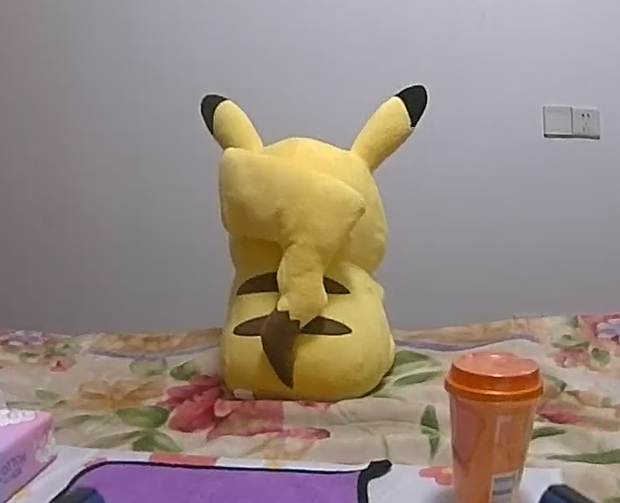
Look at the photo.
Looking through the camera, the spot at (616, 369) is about 0.91 m away.
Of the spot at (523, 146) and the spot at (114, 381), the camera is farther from the spot at (523, 146).
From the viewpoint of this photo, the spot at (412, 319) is 1.85 m away.
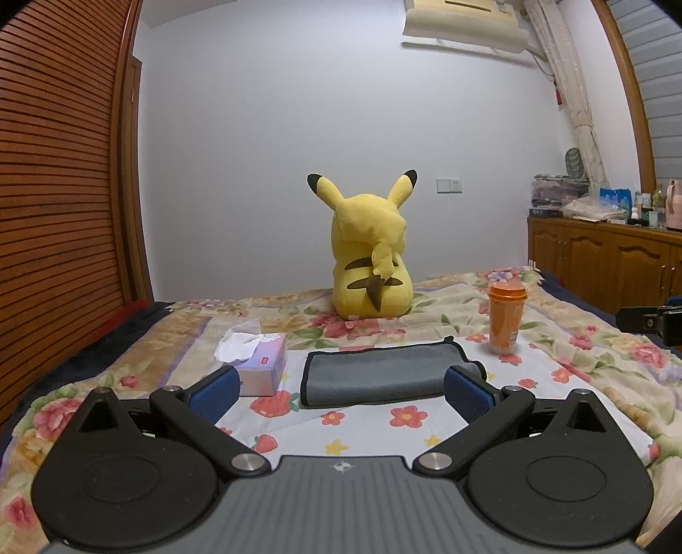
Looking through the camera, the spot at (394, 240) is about 0.83 m away.
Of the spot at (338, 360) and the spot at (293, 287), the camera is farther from the spot at (293, 287).
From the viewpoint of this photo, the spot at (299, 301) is 1.08 m away.
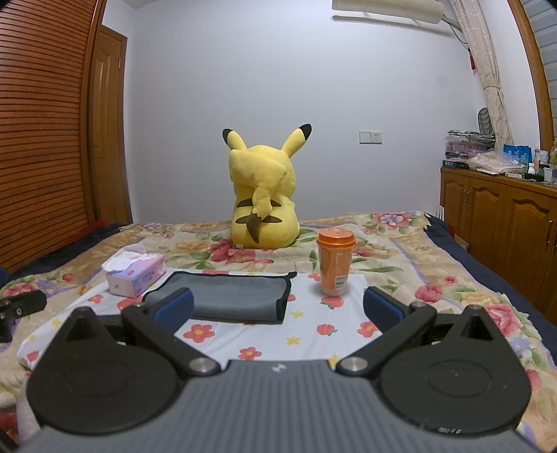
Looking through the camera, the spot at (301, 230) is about 1.04 m away.
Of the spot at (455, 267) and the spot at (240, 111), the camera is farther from the spot at (240, 111).
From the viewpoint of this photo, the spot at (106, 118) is 1.54 m away.
